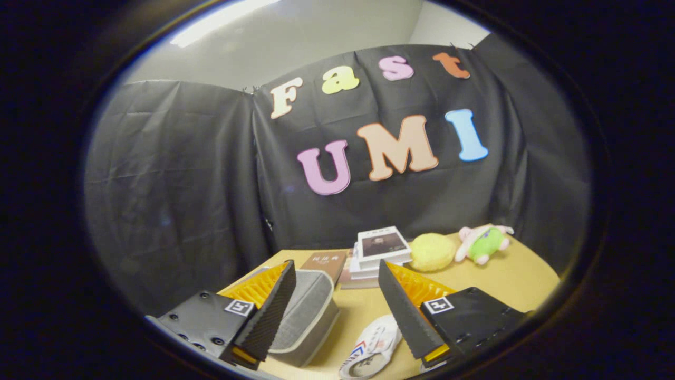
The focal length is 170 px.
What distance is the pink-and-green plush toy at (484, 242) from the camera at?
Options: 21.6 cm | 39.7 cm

39.7 cm

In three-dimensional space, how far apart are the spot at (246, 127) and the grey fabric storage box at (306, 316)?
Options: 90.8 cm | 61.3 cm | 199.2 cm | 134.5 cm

134.5 cm

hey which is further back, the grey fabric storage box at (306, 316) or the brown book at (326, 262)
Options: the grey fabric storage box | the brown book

the brown book

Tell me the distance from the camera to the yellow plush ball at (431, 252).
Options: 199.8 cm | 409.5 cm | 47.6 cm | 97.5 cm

47.6 cm

